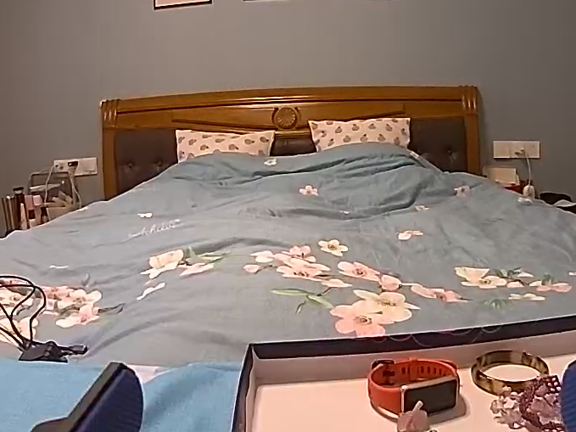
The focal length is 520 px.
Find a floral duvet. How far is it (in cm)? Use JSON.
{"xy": [167, 238], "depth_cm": 107.3}
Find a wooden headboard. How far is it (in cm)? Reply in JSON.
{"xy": [139, 127], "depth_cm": 229.3}
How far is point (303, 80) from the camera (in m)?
2.401
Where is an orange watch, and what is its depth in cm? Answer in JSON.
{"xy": [436, 388], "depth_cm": 33.7}
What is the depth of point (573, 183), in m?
2.588
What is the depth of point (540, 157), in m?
2.546
